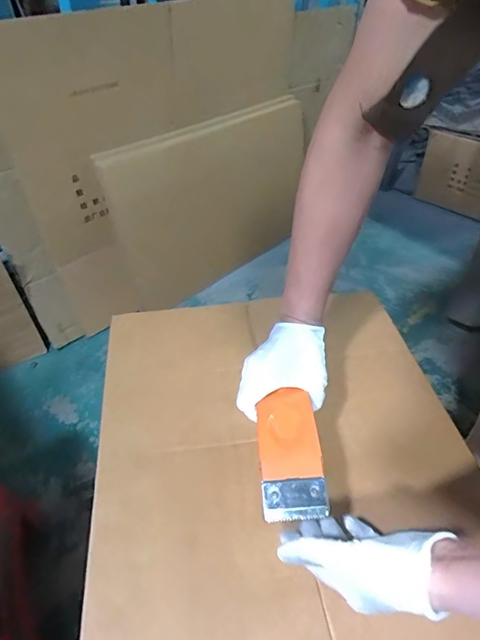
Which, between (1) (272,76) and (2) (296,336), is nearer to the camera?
(2) (296,336)

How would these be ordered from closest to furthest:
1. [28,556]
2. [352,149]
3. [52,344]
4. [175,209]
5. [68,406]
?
[352,149] → [28,556] → [68,406] → [52,344] → [175,209]

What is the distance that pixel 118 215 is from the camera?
112.5cm

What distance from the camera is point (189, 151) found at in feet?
3.97

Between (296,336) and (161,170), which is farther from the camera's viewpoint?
(161,170)

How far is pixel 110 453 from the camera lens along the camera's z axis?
1.600 feet

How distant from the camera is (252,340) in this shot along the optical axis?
2.085 feet

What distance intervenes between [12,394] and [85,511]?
39.8 cm

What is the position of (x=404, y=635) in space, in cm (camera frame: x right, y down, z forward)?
(14.9, 28.5, 37.4)

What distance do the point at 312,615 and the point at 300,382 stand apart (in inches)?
8.48

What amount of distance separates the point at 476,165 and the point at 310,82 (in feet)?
2.73

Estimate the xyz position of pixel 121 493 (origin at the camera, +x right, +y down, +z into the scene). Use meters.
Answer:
(-0.131, 0.192, 0.456)

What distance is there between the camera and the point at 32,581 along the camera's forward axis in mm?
698

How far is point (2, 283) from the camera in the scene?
1043 millimetres

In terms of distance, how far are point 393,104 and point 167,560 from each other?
43.5 cm

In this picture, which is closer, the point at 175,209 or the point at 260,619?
the point at 260,619

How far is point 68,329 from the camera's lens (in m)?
1.17

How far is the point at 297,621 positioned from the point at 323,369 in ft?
0.78

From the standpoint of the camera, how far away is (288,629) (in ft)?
1.25

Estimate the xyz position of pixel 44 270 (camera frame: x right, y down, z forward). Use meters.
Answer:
(-0.520, -0.132, 1.101)

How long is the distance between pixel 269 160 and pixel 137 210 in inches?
21.22

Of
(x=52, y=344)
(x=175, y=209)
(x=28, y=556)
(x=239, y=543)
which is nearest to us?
(x=239, y=543)

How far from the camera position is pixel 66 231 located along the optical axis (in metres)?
1.09
